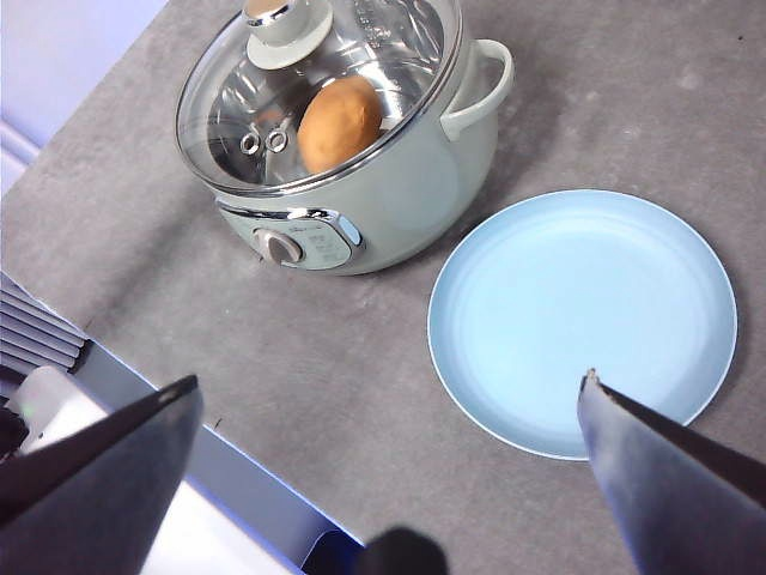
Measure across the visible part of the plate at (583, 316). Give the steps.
Physical size: about 20.2 cm
Edge pixels: (435, 371), (725, 270)
Size in pixels = sqrt((725 - 435)^2 + (371 - 270)^2) = 307 px
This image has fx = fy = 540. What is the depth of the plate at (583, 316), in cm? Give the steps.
Depth = focal length * physical size / size in pixels = 540 * 20.2 / 307 = 35.5 cm
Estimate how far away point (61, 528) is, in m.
0.082
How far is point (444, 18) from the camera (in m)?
0.385
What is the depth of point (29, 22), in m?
1.162
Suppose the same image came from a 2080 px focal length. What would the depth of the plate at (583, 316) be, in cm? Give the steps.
Depth = focal length * physical size / size in pixels = 2080 * 20.2 / 307 = 136.9 cm
